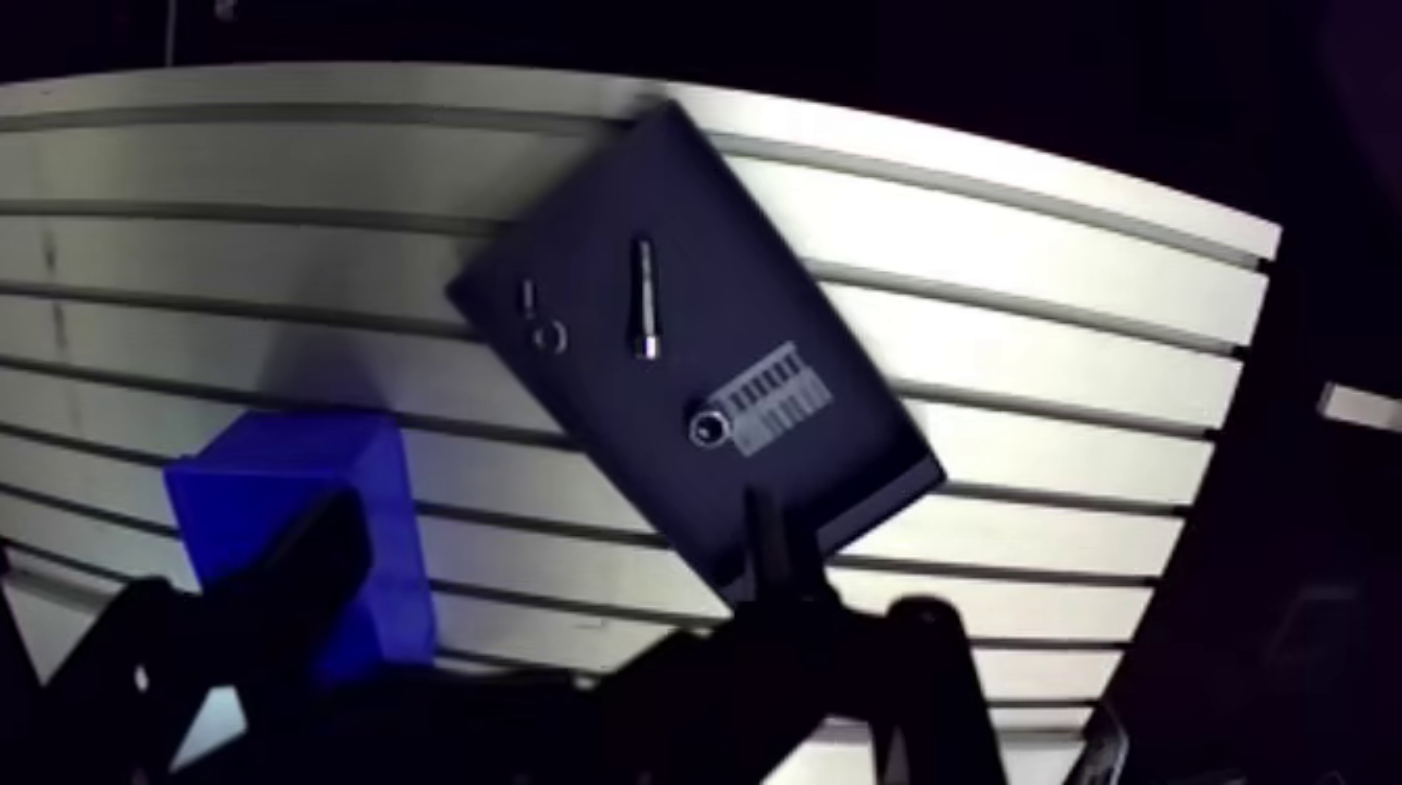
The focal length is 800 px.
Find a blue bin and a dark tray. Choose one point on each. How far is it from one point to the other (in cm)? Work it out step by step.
Blue bin: at (284, 456), depth ≈ 32.7 cm
Dark tray: at (843, 466), depth ≈ 38.1 cm
Gap across the image ≈ 25.7 cm
Depth gap = 38.1 - 32.7 = 5.4 cm
Straight-line distance = sqrt(gap across the image^2 + depth gap^2) = sqrt(25.7^2 + 5.4^2) = 26.3 cm
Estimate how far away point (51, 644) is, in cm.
44.8
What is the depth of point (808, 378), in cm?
36.4
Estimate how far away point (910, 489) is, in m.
0.362
